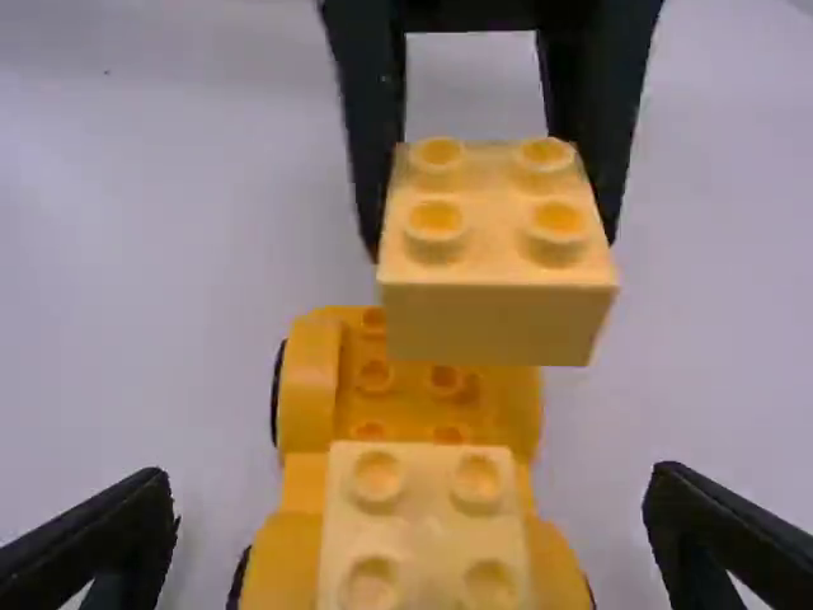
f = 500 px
Exercise: find the lateral displacement from the fingertips to the yellow block at 343,390. Answer in a sentence. For the fingers to line up with the yellow block at 343,390, the hand should shift 1.5 cm to the left.
Report the distance the yellow block at 343,390 lies ahead of the fingertips along the gripper's heading. Answer in a sentence. Counting only the direction the gripper points, the yellow block at 343,390 is ahead of the jaw tips by 2.2 cm.
